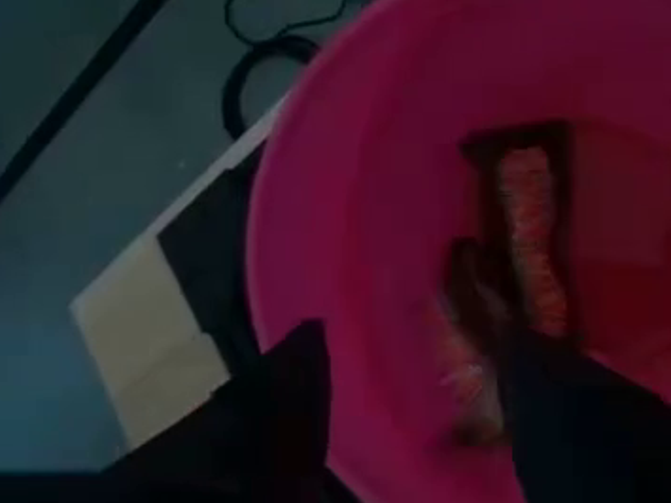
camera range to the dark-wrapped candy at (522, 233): 20.9 cm
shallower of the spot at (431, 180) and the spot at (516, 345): The spot at (516, 345)
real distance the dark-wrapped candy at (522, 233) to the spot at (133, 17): 159.0 cm
